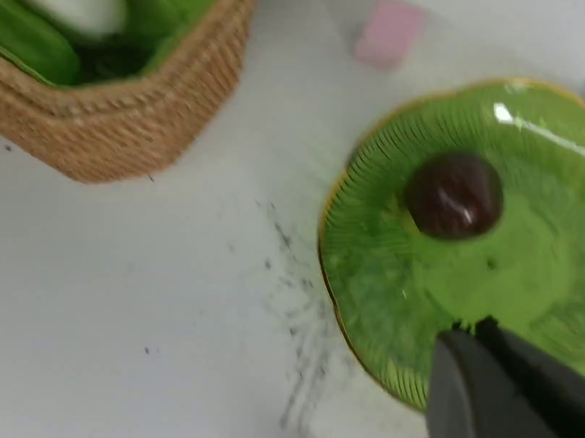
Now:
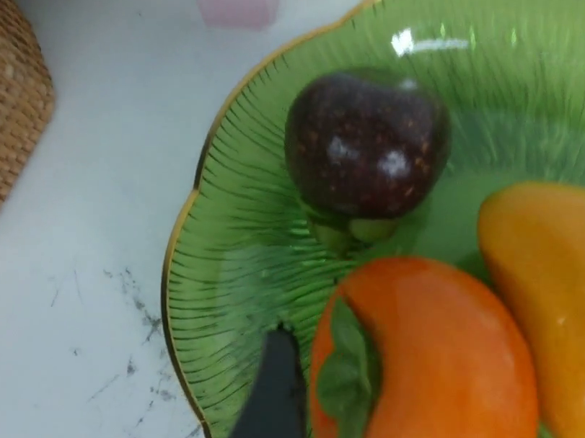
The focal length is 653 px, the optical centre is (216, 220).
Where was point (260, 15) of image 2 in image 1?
[387, 58]
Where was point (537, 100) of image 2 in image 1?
[544, 160]
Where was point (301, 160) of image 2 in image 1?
[422, 171]
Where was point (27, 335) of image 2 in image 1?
[199, 233]
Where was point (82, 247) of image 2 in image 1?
[241, 183]
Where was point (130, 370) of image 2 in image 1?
[267, 266]
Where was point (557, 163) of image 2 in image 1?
[543, 198]
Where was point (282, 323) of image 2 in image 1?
[368, 258]
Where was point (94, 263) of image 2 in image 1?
[249, 196]
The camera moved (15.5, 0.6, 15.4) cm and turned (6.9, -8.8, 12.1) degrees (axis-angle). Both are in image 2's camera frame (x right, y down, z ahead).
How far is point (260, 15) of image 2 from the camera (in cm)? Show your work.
Match in image 1: (387, 58)
Lens distortion: small
Without the rotation = (387, 58) rotated by (-6.9, 8.8, -12.1) degrees = (461, 90)
Shift in x = 461 - 260 = 201 px
Pixels from centre = 461 - 216 = 245 px
Depth = (focal length * move right - pixels from centre * move ahead) / shift = (653 * 15.5 - 245 * 15.4) / 201 = (10121.5 - 3773) / 201 = 6348.5 / 201 = 31.6 cm
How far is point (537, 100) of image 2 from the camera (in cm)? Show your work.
Match in image 1: (544, 160)
Lens distortion: small
Without the rotation = (544, 160) rotated by (-6.9, 8.8, -12.1) degrees = (662, 152)
Shift in x = 662 - 537 = 125 px
Pixels from centre = 662 - 216 = 446 px
Depth = (focal length * move right - pixels from centre * move ahead) / shift = (653 * 15.5 - 446 * 15.4) / 125 = (10121.5 - 6868.4) / 125 = 3253.1 / 125 = 26.0 cm
